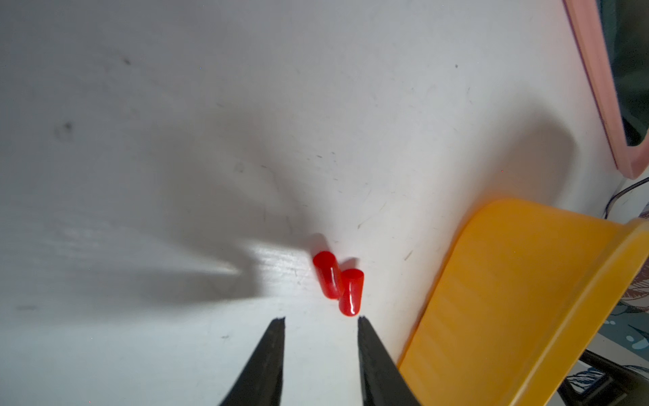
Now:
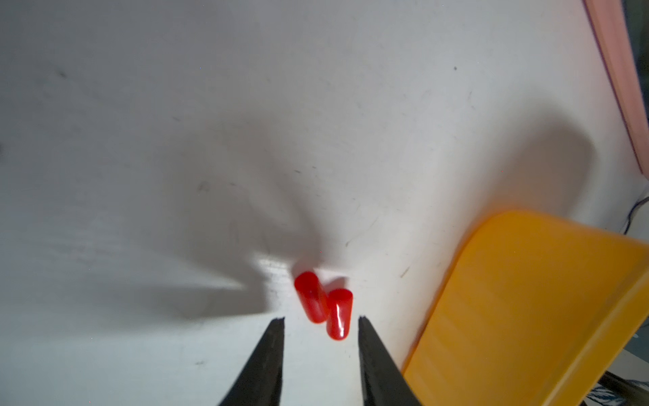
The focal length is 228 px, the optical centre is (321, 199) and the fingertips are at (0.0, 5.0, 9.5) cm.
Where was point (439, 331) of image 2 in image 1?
[439, 311]
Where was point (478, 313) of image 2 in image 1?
[475, 292]
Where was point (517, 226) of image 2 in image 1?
[509, 211]
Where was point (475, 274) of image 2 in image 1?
[472, 258]
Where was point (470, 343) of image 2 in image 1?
[468, 319]
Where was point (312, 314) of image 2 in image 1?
[328, 291]
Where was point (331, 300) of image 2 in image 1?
[344, 279]
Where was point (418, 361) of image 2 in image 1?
[419, 341]
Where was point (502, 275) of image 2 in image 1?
[496, 255]
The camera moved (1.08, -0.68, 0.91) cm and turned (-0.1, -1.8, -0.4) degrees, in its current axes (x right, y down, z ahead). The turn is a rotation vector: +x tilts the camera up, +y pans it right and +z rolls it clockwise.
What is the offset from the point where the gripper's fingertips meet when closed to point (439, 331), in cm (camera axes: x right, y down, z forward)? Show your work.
Same point in image 1: (439, 311)
Lens distortion: small
Without the rotation = (439, 311) rotated by (0.1, 1.8, 0.4) degrees = (447, 313)
Parallax in y = 313 - 331 = -18 px
Pixels from centre = 313 - 199 = 114 px
Depth = (focal length × move down - pixels from centre × move ahead) / parallax = (228 × (-0.68) - 114 × 0.91) / (-18) = (-155.04 - 103.74) / (-18) = -258.78 / (-18) = 14.4 cm
Right of the camera ≈ 7.5 cm
Down from the camera ≈ 7.8 cm
From the fingertips = (right, down, depth) - fingertips = (7.5, 7.8, 14.4) - (0.0, 5.0, 9.5) = (7.5, 2.8, 4.9) cm
Between the fingers? no
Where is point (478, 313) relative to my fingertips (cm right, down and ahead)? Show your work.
Same point in image 1: (475, 292)
Lens distortion: small
Without the rotation = (475, 292) rotated by (0.1, 1.8, 0.4) degrees = (485, 295)
Parallax in y = 295 - 313 = -18 px
Pixels from centre = 295 - 199 = 96 px
Depth = (focal length × move down - pixels from centre × move ahead) / parallax = (228 × (-0.68) - 96 × 0.91) / (-18) = (-155.04 - 87.36) / (-18) = -242.4 / (-18) = 13.5 cm
Right of the camera ≈ 9.4 cm
Down from the camera ≈ 6.3 cm
From the fingertips = (right, down, depth) - fingertips = (9.4, 6.3, 13.5) - (0.0, 5.0, 9.5) = (9.4, 1.3, 4.0) cm
Between the fingers? no
